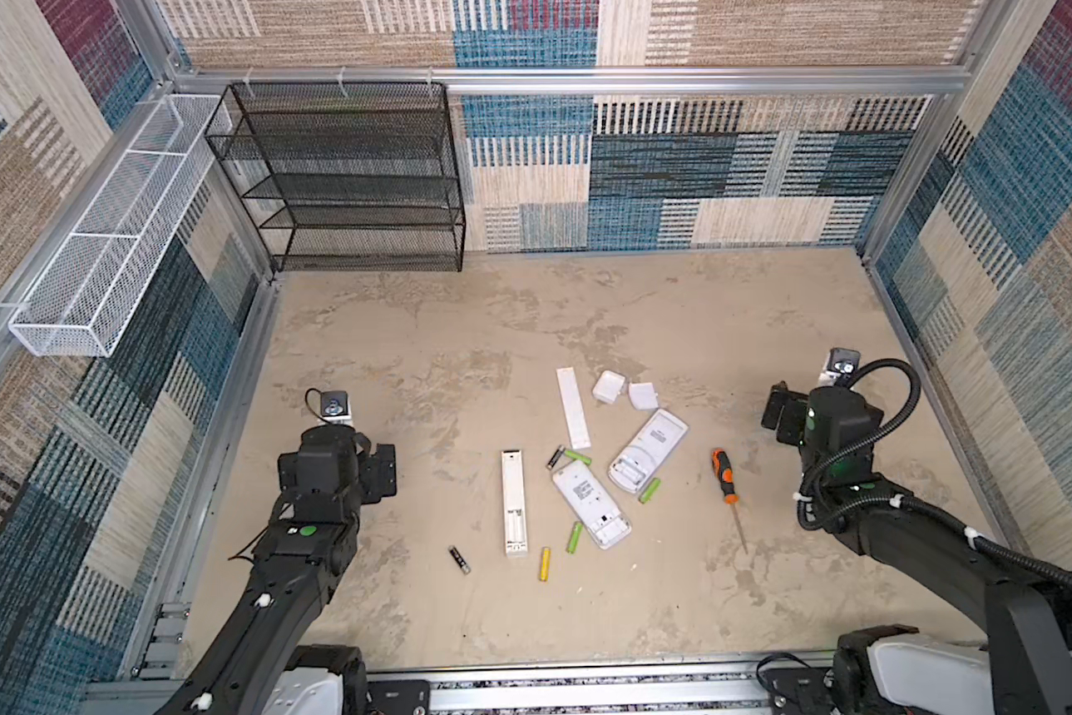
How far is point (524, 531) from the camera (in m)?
0.87
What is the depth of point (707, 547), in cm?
87.9
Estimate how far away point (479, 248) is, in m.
1.27
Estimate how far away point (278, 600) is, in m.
0.54
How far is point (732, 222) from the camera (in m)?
1.25
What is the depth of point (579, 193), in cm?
118.5
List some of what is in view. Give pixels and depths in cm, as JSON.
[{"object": "long white battery cover", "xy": [569, 384], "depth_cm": 105.2}, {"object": "white wire mesh basket", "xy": [101, 263], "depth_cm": 75.0}, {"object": "black wire mesh shelf", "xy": [325, 175], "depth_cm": 112.2}]
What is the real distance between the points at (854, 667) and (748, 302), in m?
0.65
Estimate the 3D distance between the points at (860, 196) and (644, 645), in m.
0.89
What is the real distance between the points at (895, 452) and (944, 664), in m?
0.47
